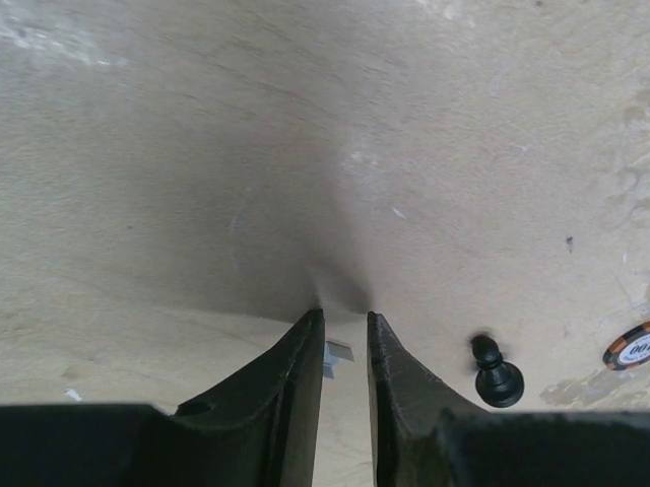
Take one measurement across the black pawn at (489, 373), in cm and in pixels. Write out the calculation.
Actual span ~ 1.8 cm
Edges: (475, 386), (504, 361)
Span in the image = sqrt((504 - 475)**2 + (386 - 361)**2) = 38 px
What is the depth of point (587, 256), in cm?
16.5
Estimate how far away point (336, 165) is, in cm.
11.2
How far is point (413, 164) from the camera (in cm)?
11.7
